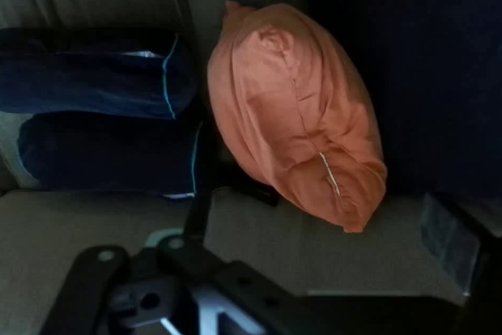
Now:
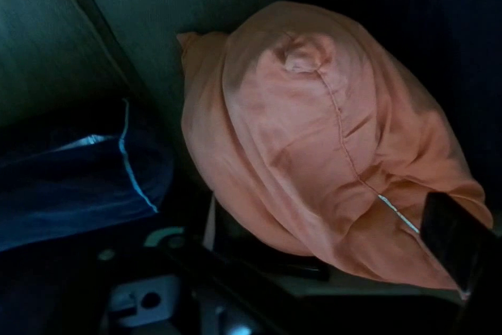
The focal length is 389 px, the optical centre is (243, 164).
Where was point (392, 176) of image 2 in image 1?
[331, 142]
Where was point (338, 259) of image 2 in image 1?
[277, 183]
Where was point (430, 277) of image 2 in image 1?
[333, 215]
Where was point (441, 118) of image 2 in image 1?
[367, 110]
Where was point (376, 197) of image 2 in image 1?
[317, 153]
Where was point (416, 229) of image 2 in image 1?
[335, 182]
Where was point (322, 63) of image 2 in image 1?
[284, 48]
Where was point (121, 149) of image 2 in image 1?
[163, 67]
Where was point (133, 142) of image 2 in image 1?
[172, 64]
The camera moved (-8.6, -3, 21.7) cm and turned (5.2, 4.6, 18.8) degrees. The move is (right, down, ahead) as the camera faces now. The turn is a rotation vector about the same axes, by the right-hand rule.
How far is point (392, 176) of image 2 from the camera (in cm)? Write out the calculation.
Same point in image 1: (331, 142)
Lens distortion: small
With the camera's turn undone = (331, 142) rotated by (-5.2, -4.6, -18.8) degrees = (293, 155)
Disparity in x = 293 - 392 = -99 px
Pixels from centre = 293 - 243 = 50 px
Depth = (focal length * move right - pixels from centre * move ahead) / disparity = (389 * (-8.6) - 50 * 21.7) / (-99) = (-3345.4 - 1085) / (-99) = -4430.4 / (-99) = 44.8 cm
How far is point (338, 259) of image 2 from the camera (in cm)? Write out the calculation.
Same point in image 1: (277, 183)
Lens distortion: small
With the camera's turn undone = (277, 183) rotated by (-5.2, -4.6, -18.8) degrees = (256, 211)
Disparity in x = 256 - 338 = -82 px
Pixels from centre = 256 - 243 = 13 px
Depth = (focal length * move right - pixels from centre * move ahead) / disparity = (389 * (-8.6) - 13 * 21.7) / (-82) = (-3345.4 - 282.1) / (-82) = -3627.5 / (-82) = 44.2 cm
